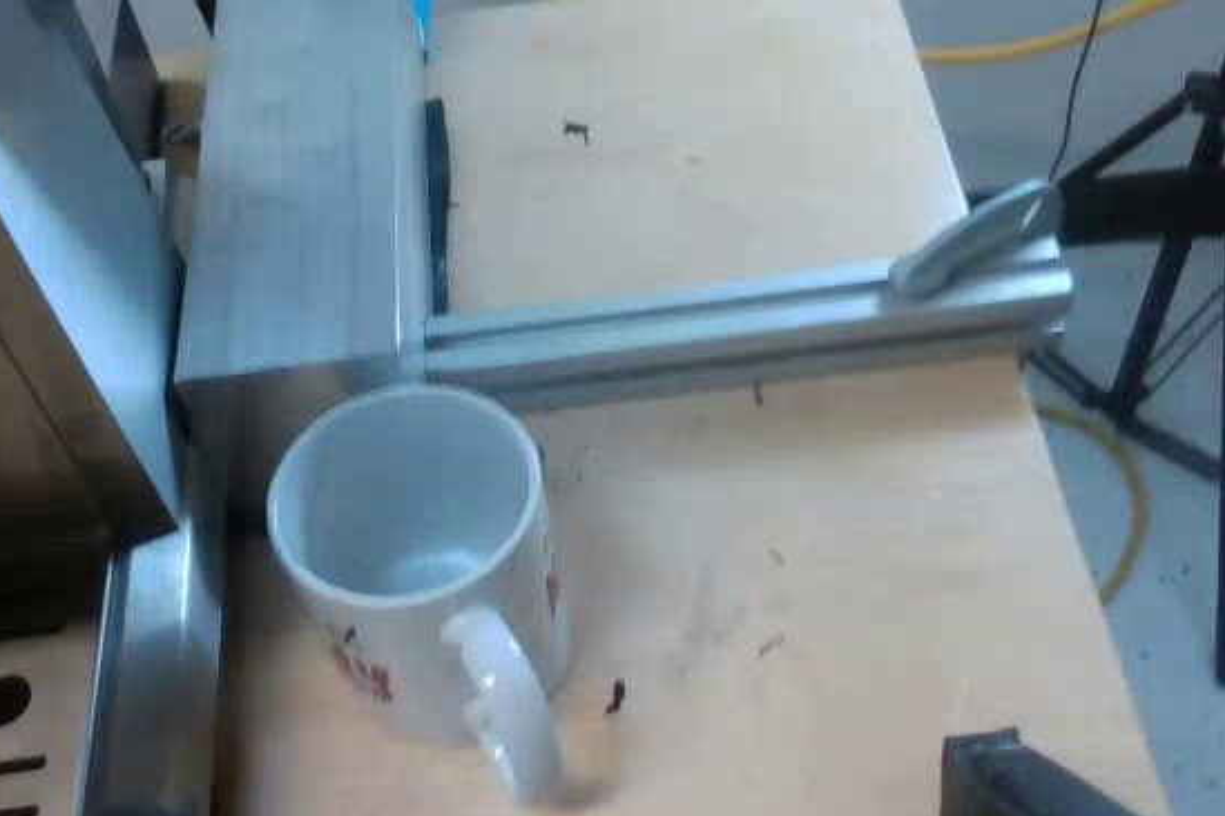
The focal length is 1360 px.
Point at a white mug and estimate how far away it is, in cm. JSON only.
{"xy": [413, 558], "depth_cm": 46.0}
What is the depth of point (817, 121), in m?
0.60
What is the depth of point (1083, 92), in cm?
131.5
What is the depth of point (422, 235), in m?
0.55
